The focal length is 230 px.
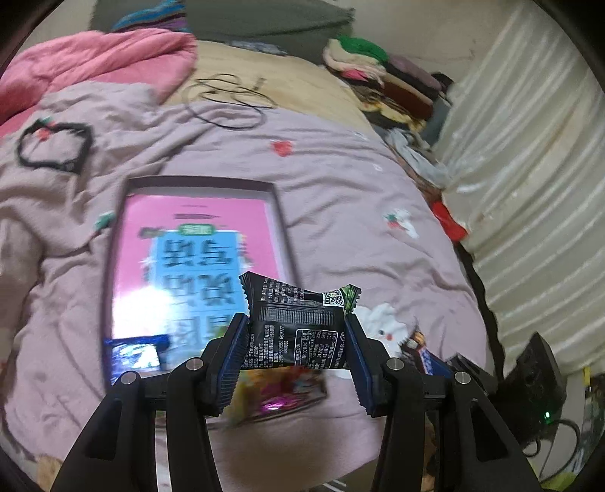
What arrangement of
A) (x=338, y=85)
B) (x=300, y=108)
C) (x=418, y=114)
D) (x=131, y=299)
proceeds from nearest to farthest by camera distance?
(x=131, y=299) < (x=300, y=108) < (x=338, y=85) < (x=418, y=114)

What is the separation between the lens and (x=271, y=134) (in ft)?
1.567

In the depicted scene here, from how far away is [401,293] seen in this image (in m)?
0.368

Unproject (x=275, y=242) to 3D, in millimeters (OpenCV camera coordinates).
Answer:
(-31, -24, 324)

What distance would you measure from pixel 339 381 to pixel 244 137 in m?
0.472

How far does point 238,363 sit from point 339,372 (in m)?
0.221

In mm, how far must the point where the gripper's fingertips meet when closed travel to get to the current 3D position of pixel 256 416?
130

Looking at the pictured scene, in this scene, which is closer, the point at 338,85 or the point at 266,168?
the point at 266,168

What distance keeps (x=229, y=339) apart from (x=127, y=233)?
25.1 centimetres

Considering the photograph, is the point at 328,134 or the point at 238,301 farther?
the point at 328,134

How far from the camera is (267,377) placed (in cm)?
19.3

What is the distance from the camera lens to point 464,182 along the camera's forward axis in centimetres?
124.7

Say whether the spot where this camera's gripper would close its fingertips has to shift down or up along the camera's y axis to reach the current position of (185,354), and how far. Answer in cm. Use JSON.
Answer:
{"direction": "down", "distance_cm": 6.5}

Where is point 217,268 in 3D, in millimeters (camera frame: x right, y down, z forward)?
(-98, 11, 273)

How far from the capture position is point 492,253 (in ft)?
3.767

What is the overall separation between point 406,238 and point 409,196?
7.73 inches

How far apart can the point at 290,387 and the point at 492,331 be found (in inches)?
63.45

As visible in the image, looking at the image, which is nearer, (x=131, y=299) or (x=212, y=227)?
(x=131, y=299)

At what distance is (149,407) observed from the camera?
0.194 feet

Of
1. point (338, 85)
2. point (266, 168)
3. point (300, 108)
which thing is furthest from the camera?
point (338, 85)

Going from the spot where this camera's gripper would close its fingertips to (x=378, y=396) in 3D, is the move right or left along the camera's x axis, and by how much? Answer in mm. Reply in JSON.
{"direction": "right", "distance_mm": 27}

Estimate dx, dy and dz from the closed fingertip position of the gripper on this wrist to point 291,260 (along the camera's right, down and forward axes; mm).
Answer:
(-8, -32, 168)

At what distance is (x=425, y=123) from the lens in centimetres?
143.7

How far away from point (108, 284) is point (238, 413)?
0.193 m

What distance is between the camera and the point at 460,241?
1331 mm

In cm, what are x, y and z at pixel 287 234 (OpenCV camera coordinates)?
(-1.3, -3.3, 30.9)

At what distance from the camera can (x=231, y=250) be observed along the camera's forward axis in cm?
29.3
